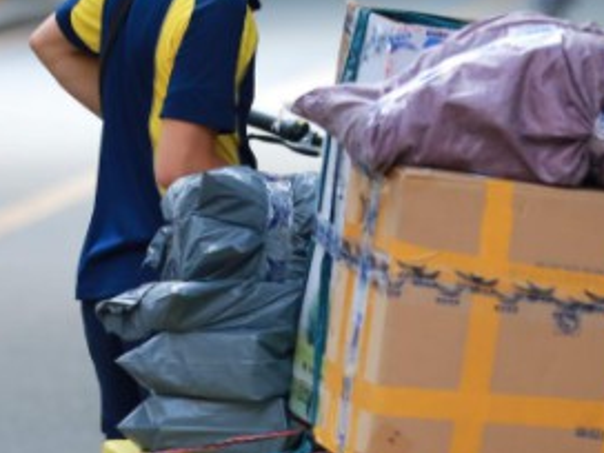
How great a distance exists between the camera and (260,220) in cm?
1107

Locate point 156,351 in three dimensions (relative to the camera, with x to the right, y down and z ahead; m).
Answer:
(-0.25, 0.22, 10.94)

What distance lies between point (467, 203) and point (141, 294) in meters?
1.15

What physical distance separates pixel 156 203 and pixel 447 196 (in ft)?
5.07

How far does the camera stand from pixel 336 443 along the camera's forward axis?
1023 cm

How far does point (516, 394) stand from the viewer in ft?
33.1

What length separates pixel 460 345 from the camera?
10.0m

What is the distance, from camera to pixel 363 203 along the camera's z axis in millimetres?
10297

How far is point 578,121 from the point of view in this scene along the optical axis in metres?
10.2

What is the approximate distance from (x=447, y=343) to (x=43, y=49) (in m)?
2.15

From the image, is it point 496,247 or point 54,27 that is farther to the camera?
point 54,27

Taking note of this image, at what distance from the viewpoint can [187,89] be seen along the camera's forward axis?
36.3 feet

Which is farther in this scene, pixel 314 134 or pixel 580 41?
pixel 314 134

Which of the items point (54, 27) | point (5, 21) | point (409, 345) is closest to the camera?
point (409, 345)

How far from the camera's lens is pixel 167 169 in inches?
437

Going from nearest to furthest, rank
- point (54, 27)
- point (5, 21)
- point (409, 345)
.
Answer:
point (409, 345) → point (54, 27) → point (5, 21)

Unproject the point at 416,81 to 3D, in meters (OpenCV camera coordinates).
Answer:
(0.19, -0.24, 10.17)

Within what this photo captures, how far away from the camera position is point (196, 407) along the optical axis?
10936 mm

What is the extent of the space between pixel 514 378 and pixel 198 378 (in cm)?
98

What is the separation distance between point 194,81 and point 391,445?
129 centimetres

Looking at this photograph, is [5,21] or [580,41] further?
[5,21]

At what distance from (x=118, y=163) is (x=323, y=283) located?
80cm

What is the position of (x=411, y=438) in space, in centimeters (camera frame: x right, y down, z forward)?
(18, 34, 999)
